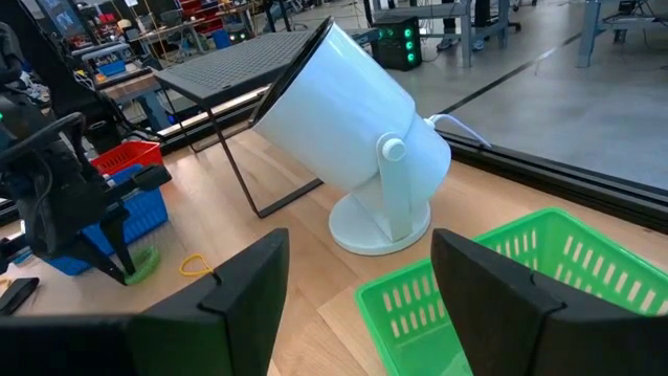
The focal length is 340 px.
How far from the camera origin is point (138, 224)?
1.409ft

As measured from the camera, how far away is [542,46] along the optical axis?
2.942m

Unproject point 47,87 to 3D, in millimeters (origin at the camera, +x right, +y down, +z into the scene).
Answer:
(-439, -154, 516)

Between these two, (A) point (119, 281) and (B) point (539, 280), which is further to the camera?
(A) point (119, 281)

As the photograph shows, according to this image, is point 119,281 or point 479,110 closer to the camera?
point 119,281

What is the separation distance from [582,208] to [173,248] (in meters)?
0.426

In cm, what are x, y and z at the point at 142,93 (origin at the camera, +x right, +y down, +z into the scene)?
(-103.9, -51.2, 183.4)

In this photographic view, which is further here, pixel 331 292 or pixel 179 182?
pixel 179 182

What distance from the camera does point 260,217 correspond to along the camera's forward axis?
411 mm

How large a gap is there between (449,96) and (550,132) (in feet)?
2.811

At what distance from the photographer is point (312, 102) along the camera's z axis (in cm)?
22.9

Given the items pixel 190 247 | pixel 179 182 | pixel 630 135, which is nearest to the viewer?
pixel 190 247

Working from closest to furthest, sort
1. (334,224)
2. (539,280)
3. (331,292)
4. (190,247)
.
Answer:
(539,280)
(331,292)
(334,224)
(190,247)

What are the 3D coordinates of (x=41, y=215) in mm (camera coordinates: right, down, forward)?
(-249, 23, 287)

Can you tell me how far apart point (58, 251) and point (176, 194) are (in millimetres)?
218

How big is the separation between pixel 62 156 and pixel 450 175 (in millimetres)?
388

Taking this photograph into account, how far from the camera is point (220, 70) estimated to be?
1.373ft

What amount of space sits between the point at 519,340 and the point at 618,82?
9.071ft

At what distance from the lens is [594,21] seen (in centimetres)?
241.3

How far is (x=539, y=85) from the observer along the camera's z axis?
7.661 feet

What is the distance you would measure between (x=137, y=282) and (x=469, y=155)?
0.397 metres

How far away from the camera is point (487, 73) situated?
2724 millimetres

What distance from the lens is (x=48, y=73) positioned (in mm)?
508
